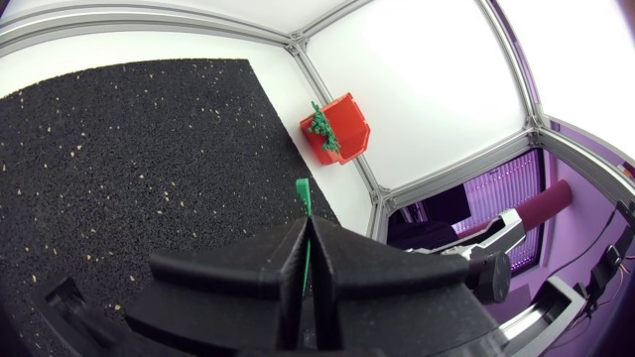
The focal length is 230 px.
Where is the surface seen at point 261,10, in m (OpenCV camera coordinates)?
(-0.124, -0.401, 0.489)

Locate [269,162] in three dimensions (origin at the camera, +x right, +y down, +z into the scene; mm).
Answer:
(-70, 1, 400)

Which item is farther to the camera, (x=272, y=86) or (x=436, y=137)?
(x=436, y=137)

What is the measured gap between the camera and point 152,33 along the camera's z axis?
0.878ft

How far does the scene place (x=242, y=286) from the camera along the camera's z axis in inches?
1.46

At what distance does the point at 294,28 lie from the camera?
699 millimetres

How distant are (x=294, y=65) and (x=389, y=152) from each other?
475 millimetres

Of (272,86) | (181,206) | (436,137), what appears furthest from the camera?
(436,137)

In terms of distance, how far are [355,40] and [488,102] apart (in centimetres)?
54.8

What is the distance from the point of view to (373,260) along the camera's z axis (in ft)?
0.151

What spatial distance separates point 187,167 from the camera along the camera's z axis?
9.94 inches

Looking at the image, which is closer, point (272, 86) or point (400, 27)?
point (272, 86)

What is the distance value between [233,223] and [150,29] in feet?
1.156

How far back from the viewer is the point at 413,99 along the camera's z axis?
0.718 meters

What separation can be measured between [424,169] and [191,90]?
0.806 m

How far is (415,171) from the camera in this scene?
80.4 centimetres

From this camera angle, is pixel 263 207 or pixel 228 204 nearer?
pixel 228 204

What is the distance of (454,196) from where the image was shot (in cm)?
168.6

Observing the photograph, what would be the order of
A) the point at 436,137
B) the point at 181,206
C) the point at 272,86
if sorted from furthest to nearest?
1. the point at 436,137
2. the point at 272,86
3. the point at 181,206

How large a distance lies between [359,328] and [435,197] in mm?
2101

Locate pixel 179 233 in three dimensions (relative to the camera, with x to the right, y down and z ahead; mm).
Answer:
(-142, 79, 209)

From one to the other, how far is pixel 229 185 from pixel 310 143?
1.046ft

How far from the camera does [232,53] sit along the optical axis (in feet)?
1.490
